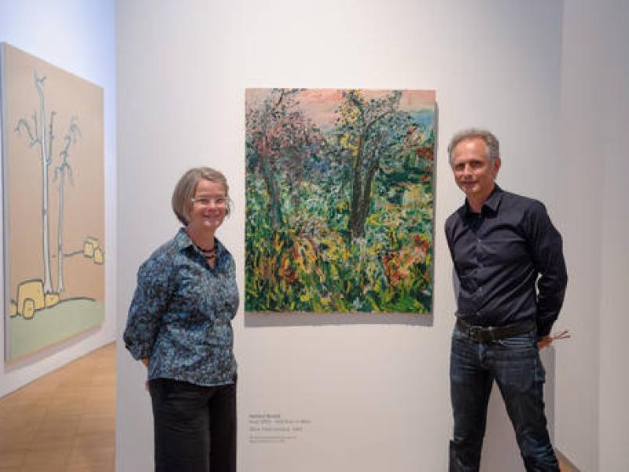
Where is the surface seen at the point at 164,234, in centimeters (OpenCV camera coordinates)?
(-75, -1, 267)

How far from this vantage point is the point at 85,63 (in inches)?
219

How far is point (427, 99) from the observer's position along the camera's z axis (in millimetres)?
2638

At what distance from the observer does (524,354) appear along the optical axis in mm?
2185

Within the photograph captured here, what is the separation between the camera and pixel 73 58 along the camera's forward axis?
5.34m

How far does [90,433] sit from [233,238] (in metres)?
2.00

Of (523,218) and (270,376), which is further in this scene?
(270,376)

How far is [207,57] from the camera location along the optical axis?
264 cm

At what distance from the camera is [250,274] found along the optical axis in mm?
2656

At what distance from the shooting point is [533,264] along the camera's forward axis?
2239 millimetres

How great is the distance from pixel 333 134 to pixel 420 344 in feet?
3.78

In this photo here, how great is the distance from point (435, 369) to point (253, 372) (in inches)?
36.8

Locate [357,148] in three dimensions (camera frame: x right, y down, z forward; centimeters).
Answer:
(21, -43, 265)

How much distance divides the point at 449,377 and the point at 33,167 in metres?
3.94

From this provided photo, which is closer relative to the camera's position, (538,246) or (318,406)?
(538,246)

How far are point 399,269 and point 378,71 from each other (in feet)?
3.24

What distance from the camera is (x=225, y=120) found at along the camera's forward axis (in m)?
2.65

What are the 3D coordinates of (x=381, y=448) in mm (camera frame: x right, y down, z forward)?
(346, 1091, 2772)

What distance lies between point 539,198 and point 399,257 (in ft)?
2.52

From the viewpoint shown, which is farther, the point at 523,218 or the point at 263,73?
the point at 263,73

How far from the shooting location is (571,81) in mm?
3204
